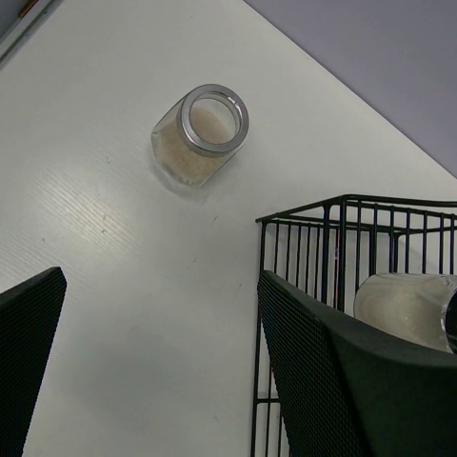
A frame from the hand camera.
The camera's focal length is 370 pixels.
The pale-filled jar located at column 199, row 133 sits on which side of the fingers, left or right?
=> right
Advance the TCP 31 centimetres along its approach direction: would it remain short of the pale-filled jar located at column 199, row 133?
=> no
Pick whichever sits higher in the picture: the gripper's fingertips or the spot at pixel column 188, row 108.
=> the spot at pixel column 188, row 108
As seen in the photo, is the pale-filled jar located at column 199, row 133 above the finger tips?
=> yes
